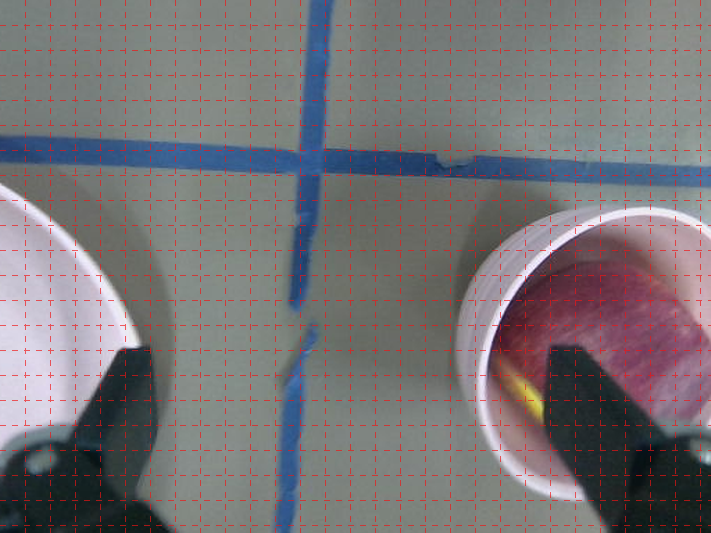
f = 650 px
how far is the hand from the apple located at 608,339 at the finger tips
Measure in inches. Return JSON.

{"estimate_in": 5.2}

